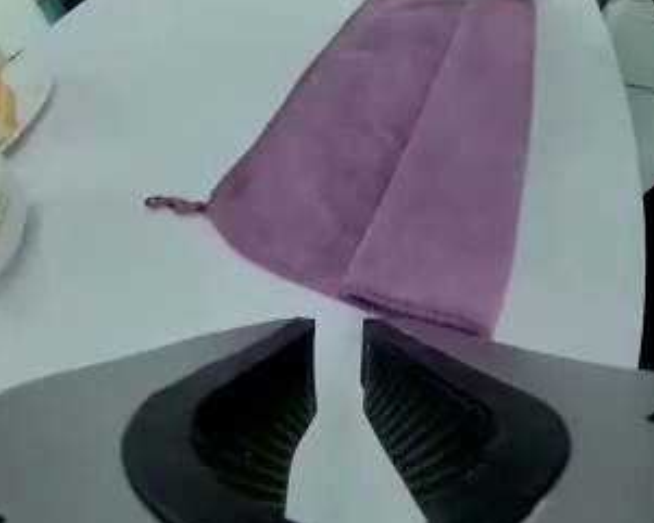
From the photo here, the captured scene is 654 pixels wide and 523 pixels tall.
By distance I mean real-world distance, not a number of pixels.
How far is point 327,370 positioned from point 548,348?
0.099m

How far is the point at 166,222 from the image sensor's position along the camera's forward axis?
0.178 m

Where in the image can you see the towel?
(403, 142)

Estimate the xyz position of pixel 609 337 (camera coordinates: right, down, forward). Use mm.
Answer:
(132, 46, 133)

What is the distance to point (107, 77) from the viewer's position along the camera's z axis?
240 millimetres

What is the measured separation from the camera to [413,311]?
14.8 centimetres

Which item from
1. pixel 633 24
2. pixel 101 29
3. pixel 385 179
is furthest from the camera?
pixel 633 24

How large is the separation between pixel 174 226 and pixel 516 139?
0.207 meters

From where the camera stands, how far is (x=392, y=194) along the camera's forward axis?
167 mm

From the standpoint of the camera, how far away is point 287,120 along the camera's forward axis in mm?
191

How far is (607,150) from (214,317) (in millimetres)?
249

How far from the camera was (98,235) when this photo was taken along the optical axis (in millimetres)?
181

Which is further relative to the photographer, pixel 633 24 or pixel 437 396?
pixel 633 24

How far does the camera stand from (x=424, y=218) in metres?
0.161

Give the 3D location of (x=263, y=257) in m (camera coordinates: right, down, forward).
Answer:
(-0.031, -0.002, 0.165)

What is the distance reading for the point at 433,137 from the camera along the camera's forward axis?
0.578 feet

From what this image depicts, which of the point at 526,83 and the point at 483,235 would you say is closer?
the point at 483,235

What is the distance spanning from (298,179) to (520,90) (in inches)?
6.53
